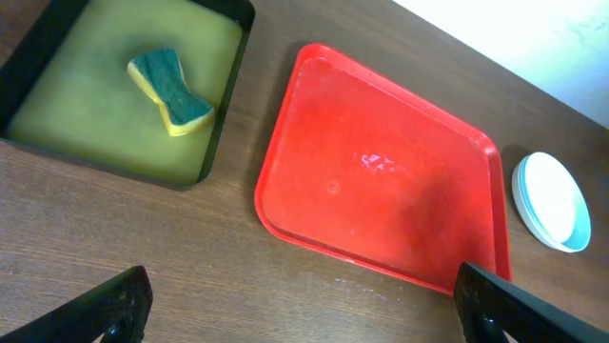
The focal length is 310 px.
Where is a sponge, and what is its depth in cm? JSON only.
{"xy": [155, 71], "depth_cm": 32.7}
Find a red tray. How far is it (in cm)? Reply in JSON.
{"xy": [379, 190], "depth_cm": 43.2}
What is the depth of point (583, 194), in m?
0.677
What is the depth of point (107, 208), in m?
0.290
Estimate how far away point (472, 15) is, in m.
0.628
